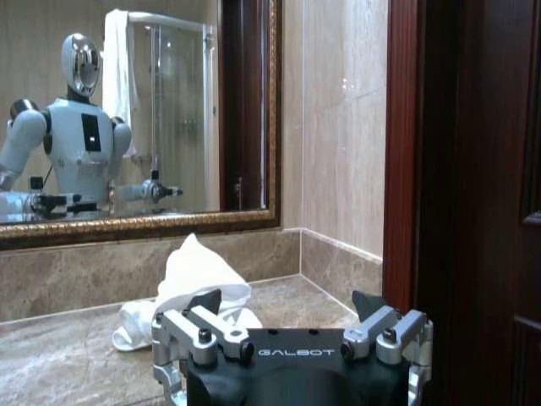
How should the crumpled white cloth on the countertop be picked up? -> Pinch a raised fold gently and lift it slowly so that the cloth does not snag or drag.
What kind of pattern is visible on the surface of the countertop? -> Marble-like veining
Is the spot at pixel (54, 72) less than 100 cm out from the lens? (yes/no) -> No.
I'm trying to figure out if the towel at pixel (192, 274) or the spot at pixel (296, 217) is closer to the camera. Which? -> The towel at pixel (192, 274).
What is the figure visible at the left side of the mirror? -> A humanoid robot
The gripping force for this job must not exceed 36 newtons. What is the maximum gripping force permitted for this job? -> 36 newtons
